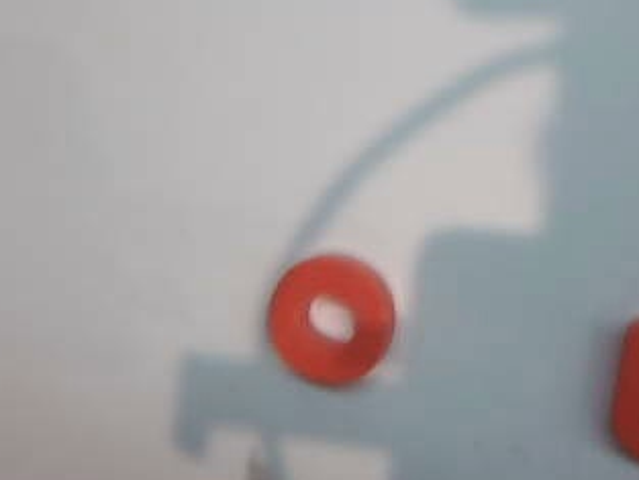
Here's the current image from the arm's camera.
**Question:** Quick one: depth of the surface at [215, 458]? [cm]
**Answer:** 19.7 cm.

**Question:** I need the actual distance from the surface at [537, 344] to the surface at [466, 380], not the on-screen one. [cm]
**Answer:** 1.6 cm.

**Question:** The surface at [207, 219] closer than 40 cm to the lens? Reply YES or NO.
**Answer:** YES.

